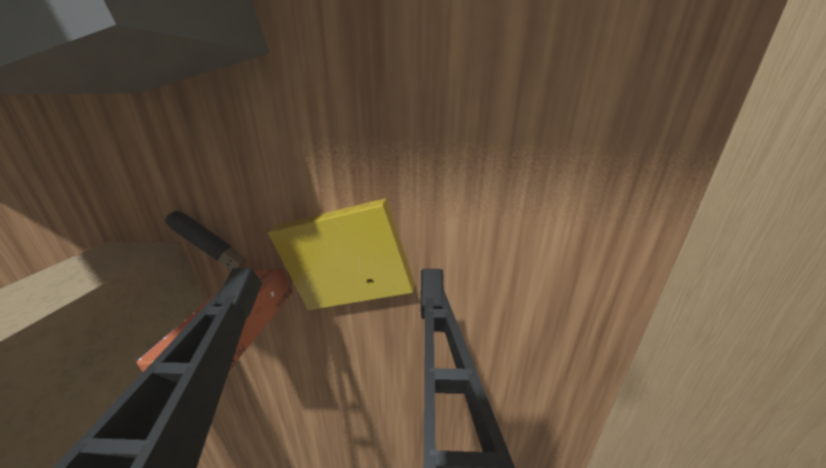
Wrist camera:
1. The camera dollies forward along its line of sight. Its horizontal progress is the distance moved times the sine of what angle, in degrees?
26°
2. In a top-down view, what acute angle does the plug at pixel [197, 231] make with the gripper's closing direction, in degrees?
42°
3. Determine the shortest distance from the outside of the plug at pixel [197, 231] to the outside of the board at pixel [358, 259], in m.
0.029 m
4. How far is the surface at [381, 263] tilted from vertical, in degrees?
90°
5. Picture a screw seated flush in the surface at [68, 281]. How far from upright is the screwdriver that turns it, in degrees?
90°
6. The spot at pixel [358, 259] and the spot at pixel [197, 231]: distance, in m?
0.097 m
